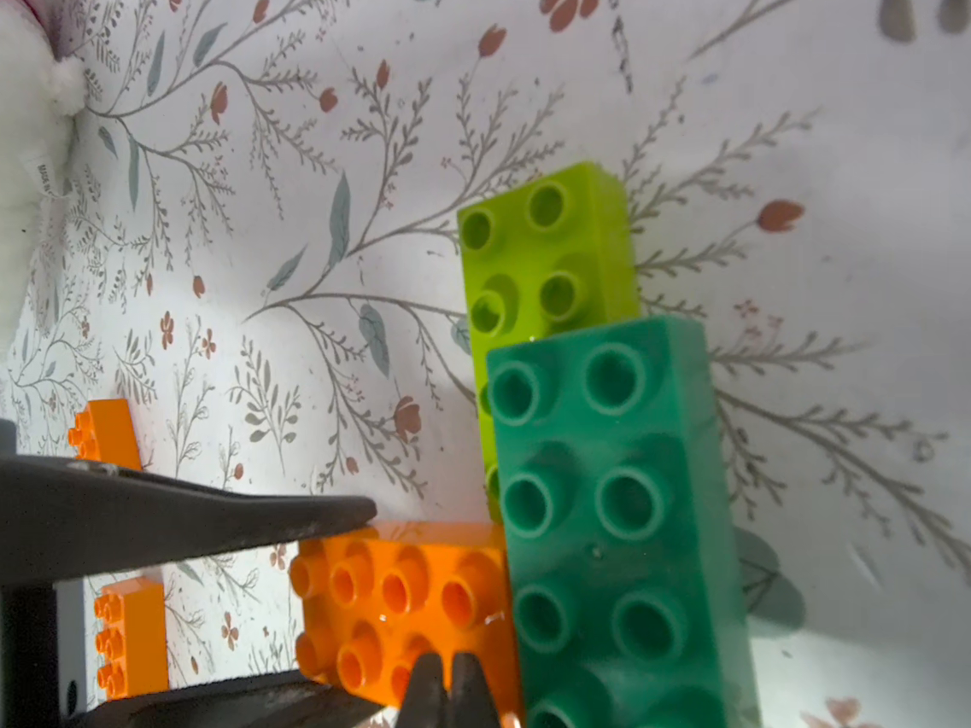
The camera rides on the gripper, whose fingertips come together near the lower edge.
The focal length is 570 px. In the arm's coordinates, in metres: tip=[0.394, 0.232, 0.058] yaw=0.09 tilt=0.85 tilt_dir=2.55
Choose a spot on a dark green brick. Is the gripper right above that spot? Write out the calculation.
Dark green brick: at (613, 555)
Going straight down, the gripper lands at: (592, 609)
Offset right in the image: about 0.026 m
Offset up in the image: about 0.025 m
Image right, in the arm's axes = (cos(yaw), sin(yaw)) = (cos(0.09), sin(0.09)) = (0.996, 0.090)
Image up, in the arm's axes = (-sin(yaw), cos(yaw)) = (-0.090, 0.996)
Move = offset right * image right + offset up * image up = 0.026 * (0.996, 0.090) + 0.025 * (-0.090, 0.996) = (0.024, 0.027) m
New position = tip + move = (0.394, 0.232) + (0.024, 0.027) = (0.418, 0.259) m
Length of the move = sqrt(0.024^2 + 0.027^2) = 0.036 m
Lined up (within 0.02 m)? 0.036 >= 0.02, so no
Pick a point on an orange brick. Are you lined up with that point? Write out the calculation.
Orange brick: at (400, 599)
Going straight down, the gripper lands at: (592, 609)
Offset right in the image: about -0.015 m
Offset up in the image: about 0.010 m
Image right, in the arm's axes = (cos(yaw), sin(yaw)) = (cos(0.09), sin(0.09)) = (0.996, 0.090)
Image up, in the arm's axes = (-sin(yaw), cos(yaw)) = (-0.090, 0.996)
Move = offset right * image right + offset up * image up = -0.015 * (0.996, 0.090) + 0.010 * (-0.090, 0.996) = (-0.016, 0.009) m
New position = tip + move = (0.394, 0.232) + (-0.016, 0.009) = (0.378, 0.241) m
Length of the move = sqrt((-0.016)^2 + 0.009^2) = 0.018 m
Lined up (within 0.02 m)? 0.018 < 0.02, so yes
